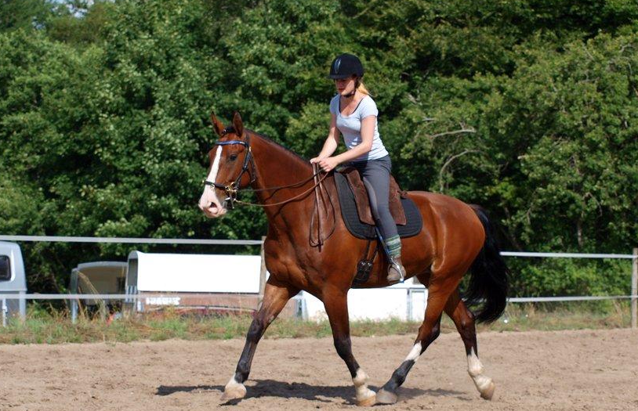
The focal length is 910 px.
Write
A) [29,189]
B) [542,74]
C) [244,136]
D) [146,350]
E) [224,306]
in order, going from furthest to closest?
1. [29,189]
2. [542,74]
3. [224,306]
4. [146,350]
5. [244,136]

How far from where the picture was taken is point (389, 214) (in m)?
7.58

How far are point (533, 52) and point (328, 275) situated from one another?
20146 mm

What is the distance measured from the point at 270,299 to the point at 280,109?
2314cm

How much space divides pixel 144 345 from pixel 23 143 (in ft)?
87.3

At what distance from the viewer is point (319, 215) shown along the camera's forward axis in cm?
738

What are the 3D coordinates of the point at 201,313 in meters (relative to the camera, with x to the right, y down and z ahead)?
(-2.41, 2.22, 18.70)

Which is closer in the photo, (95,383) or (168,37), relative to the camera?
(95,383)

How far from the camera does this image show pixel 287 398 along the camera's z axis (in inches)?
302

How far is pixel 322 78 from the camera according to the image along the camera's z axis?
29603 millimetres

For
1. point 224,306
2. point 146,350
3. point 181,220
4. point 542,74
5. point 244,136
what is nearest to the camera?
point 244,136

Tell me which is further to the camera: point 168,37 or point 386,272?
point 168,37

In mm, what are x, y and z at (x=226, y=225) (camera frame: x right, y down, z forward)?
(-2940, 651, 29084)

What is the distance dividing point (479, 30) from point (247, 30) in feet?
24.9

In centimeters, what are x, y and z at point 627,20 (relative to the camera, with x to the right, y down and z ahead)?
(907, -544, 2701)

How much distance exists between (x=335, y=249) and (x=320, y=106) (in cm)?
2181

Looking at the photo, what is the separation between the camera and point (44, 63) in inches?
1503

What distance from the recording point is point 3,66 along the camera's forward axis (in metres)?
37.5

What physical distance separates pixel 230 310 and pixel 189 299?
245 inches

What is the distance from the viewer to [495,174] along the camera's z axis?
84.4 ft

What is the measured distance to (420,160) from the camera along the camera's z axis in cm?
2772

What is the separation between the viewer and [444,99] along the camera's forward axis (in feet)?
94.2

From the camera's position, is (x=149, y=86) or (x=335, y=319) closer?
(x=335, y=319)
